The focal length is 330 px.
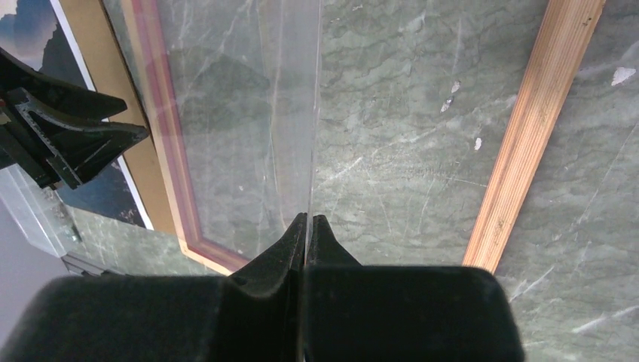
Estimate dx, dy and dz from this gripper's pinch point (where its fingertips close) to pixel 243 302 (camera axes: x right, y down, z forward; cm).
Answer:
(-0.4, -0.4, -10.9)

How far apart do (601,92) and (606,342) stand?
0.175m

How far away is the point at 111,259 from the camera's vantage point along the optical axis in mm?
619

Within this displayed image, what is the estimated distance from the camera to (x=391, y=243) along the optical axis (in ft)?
0.908

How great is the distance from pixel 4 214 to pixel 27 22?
0.484 metres

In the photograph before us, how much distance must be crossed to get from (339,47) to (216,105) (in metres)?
0.139

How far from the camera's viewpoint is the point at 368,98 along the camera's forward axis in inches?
9.08

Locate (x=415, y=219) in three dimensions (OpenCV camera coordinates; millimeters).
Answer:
(70, 31, 255)

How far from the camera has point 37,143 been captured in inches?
9.97

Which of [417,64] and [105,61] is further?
[105,61]

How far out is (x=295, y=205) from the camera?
31.2cm

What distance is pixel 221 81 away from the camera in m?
0.289

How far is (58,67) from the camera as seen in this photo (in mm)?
400

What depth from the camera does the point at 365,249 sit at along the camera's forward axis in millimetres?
293

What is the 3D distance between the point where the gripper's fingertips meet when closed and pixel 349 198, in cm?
13.1

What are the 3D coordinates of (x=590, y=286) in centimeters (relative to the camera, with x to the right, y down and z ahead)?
(17.5, 7.0, 21.3)

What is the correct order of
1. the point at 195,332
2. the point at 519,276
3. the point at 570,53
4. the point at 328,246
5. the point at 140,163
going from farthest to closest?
the point at 140,163, the point at 519,276, the point at 570,53, the point at 328,246, the point at 195,332

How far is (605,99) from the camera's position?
16.9 cm

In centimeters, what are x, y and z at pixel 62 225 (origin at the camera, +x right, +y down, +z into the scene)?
(-50.0, 8.8, 61.5)

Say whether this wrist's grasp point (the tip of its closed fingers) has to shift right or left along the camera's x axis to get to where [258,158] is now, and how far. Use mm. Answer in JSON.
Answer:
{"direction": "left", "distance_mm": 58}

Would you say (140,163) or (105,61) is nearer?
(105,61)

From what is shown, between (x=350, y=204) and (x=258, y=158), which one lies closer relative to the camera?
(x=350, y=204)

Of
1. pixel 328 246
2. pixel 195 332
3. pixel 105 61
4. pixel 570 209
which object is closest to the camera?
pixel 195 332

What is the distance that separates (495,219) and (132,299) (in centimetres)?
23.2

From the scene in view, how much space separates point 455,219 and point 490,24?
0.130m

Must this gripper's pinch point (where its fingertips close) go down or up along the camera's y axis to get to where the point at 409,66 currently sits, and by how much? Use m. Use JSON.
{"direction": "up", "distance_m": 0.091}

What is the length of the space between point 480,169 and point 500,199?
0.024 meters
